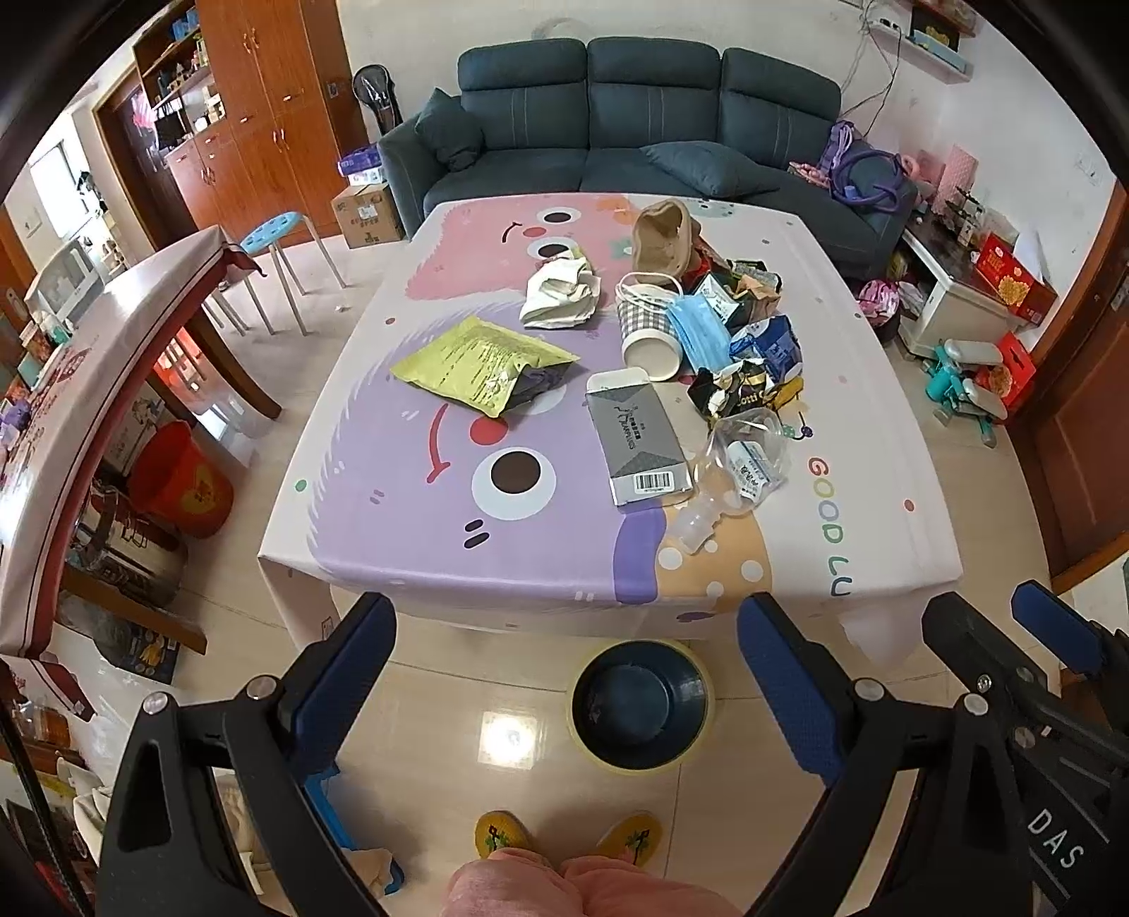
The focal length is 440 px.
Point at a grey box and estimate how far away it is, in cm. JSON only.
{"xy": [638, 438], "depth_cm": 32.8}
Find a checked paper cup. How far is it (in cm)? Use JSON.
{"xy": [646, 327], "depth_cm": 35.4}
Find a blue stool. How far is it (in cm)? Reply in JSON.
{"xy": [272, 235], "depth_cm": 117.3}
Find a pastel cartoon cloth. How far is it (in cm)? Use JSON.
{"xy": [396, 451], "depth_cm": 36.4}
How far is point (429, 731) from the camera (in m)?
0.789
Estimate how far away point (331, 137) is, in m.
1.448
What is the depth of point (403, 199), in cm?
132.3
